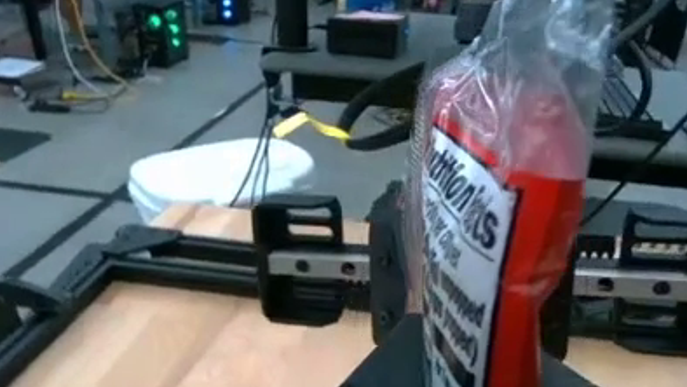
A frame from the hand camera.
- What's the depth to the surface at 360,346, in centimeters? Roughly is fine.
- 49 cm
- How far is the surface at 119,291 located from the surface at 360,346, in centimeters? Roughly is fine.
- 24 cm
- What's the distance from my viewpoint to the surface at 119,291, in centimeters? Roughly is fine.
- 56 cm
- Estimate how far from the lens the surface at 391,372 is. Give it in centimeters. Roughly is fine.
- 8 cm
- Estimate the depth separation of the surface at 108,16 relative to the surface at 129,262. Give it in centimeters. Roughly is fine.
- 394 cm
- What's the range from the camera to the surface at 485,190, in centimeters? Roughly is fine.
- 7 cm
- what's the real distance the surface at 108,16 to the surface at 485,190
Give it in centimeters. Roughly is fine.
- 496 cm
